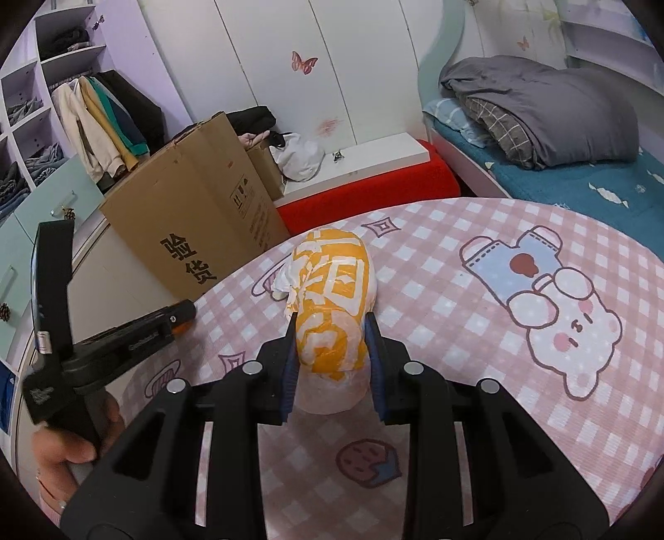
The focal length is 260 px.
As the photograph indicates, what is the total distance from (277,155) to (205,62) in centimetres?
63.6

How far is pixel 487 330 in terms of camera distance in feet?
0.39

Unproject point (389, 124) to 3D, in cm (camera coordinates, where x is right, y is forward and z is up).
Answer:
(27.8, 113.8, 65.1)

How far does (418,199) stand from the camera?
1022 millimetres

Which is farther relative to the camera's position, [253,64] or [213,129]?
[253,64]

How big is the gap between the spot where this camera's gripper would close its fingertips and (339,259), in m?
0.04

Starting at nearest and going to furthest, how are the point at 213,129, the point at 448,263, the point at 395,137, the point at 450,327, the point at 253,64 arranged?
1. the point at 450,327
2. the point at 448,263
3. the point at 213,129
4. the point at 253,64
5. the point at 395,137

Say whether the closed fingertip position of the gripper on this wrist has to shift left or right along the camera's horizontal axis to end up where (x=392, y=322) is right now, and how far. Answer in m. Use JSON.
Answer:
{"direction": "right", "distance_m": 0.033}

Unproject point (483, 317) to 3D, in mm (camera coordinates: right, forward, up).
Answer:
(84, 124, -35)

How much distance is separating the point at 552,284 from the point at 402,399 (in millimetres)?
128

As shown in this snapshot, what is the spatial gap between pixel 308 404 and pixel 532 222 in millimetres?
197

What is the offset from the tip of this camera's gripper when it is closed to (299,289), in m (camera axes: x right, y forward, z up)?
(-0.019, 0.004, 0.019)

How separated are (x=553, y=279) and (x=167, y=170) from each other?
0.72 metres

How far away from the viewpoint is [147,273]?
773 mm

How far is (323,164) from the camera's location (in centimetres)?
114.4

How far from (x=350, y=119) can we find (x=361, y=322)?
1.22 metres

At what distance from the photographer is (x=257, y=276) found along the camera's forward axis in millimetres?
213

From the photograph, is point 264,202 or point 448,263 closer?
point 448,263

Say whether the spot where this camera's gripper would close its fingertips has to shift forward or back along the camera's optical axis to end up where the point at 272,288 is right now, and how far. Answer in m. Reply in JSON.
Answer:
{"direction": "forward", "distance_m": 0.067}

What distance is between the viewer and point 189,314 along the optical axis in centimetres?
19.0

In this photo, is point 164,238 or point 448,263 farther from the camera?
point 164,238

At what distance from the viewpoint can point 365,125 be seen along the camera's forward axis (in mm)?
1140

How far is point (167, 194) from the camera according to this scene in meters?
0.57

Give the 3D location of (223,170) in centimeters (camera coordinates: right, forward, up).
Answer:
(-31.8, 65.8, 24.5)

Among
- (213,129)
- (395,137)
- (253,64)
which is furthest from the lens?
(395,137)

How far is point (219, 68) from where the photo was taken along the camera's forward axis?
2.876 feet

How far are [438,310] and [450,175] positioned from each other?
3.209 ft
